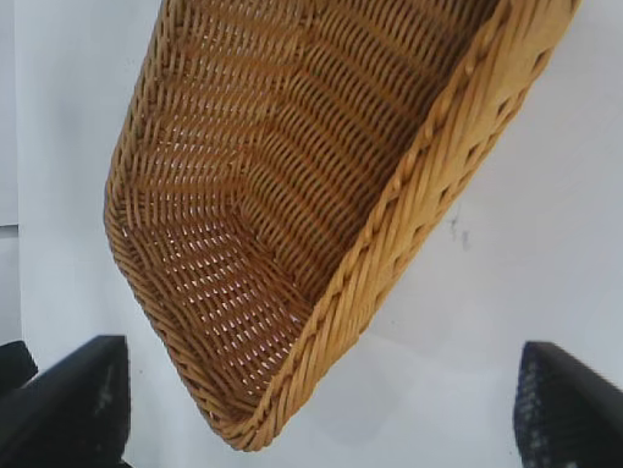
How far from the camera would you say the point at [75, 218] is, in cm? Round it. 58 cm
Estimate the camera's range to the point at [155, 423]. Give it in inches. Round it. 20 in
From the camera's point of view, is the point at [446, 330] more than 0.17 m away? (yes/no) yes
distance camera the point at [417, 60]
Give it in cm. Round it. 31 cm
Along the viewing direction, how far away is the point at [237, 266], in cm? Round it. 38 cm
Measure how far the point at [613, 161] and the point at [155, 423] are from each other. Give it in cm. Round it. 40 cm
